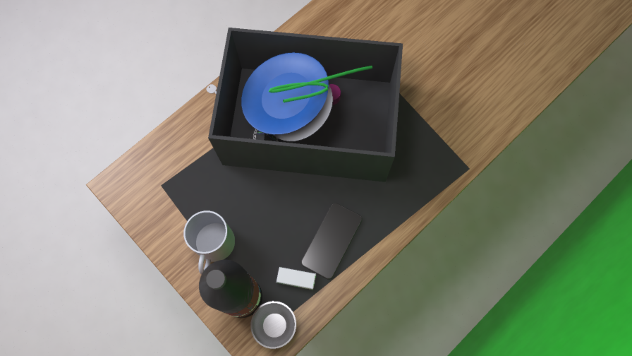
Kindly provide the distance between the bottle at [230, 289] and the point at [259, 112]. Tell me briefly.
Answer:
1.4 feet
Estimate depth: the bottle at [230, 289]. Answer in a sentence.
Answer:
It's roughly 3.0 feet from the lens.
How far back from the lens is the point at [264, 142]? Tell me briefly.
Answer:
About 3.6 feet from the camera.
Looking at this photo, what's the depth of the point at [247, 96]? Tell me briefly.
Answer:
Somewhere near 3.9 feet.
Is it the point at [239, 51] or the point at [439, 220] that's farther from the camera? Answer in a sentence.
Answer:
I'd go with the point at [439, 220].
i need the depth for the phone at [331, 241]
Tell me briefly.
Answer:
Looks like 4.0 feet.
